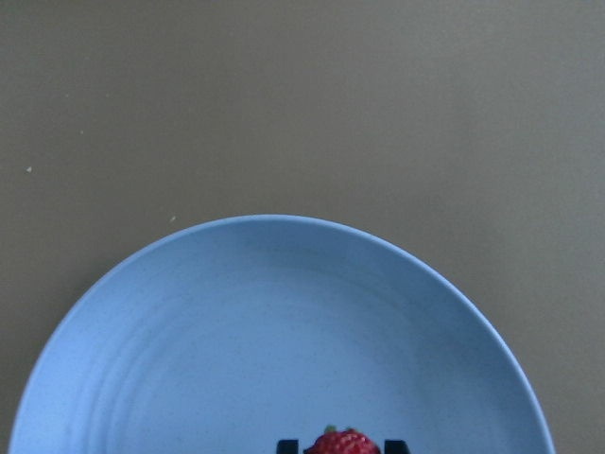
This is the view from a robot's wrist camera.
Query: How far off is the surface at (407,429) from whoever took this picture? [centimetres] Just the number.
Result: 20.7
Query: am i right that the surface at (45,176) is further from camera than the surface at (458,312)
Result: Yes
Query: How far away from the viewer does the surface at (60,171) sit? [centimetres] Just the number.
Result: 24.3
